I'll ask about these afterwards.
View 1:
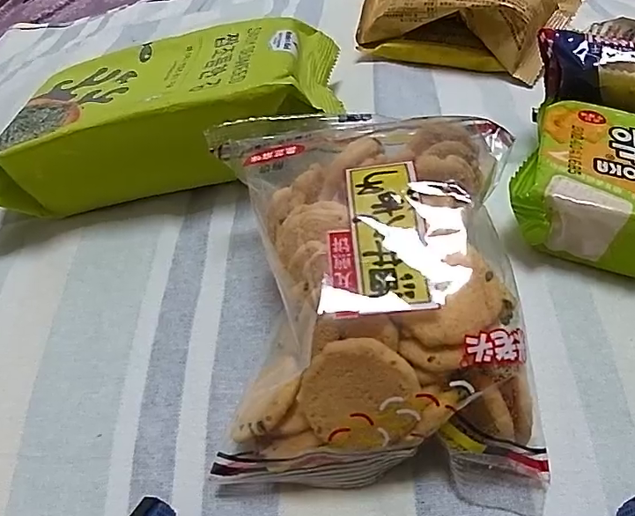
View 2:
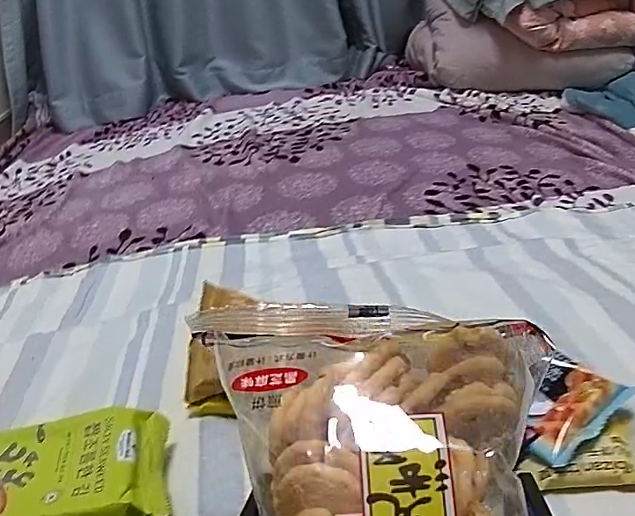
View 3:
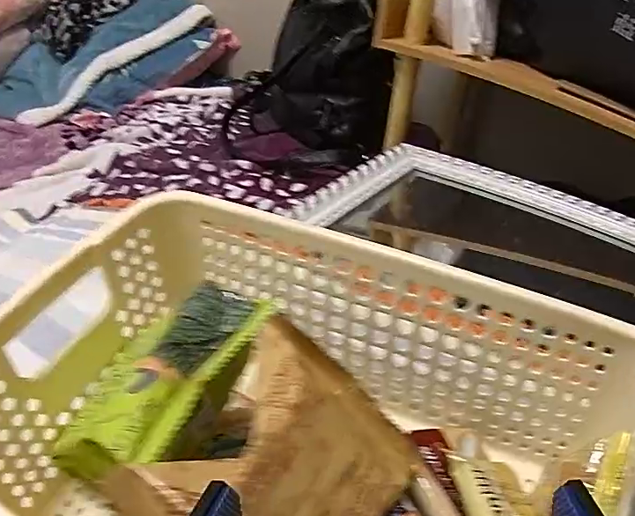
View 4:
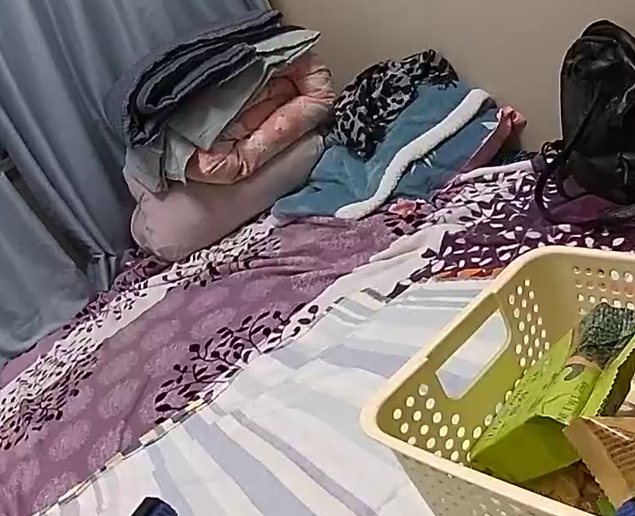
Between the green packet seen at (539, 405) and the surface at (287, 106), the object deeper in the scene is the surface at (287, 106).
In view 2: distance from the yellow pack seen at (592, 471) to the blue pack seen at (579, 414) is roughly 3.3 centimeters
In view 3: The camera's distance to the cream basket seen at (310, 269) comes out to 27.6 centimeters.
